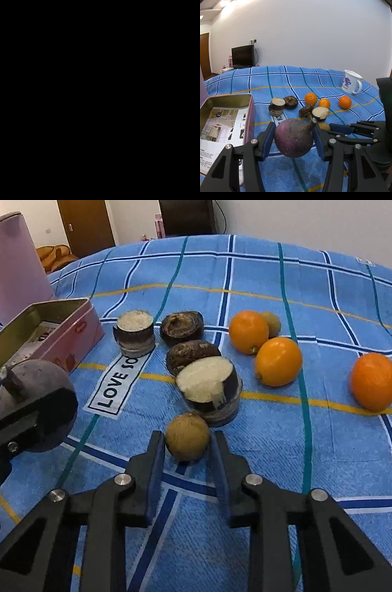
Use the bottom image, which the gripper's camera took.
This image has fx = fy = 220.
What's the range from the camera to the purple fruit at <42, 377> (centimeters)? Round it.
9 cm.
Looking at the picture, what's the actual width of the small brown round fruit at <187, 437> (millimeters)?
26 mm.
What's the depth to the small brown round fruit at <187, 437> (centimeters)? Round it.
12 cm.
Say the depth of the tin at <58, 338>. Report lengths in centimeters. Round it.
18 cm.
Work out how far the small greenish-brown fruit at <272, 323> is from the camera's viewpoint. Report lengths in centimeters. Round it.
20 cm.
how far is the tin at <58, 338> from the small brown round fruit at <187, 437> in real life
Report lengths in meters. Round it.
0.16 m.
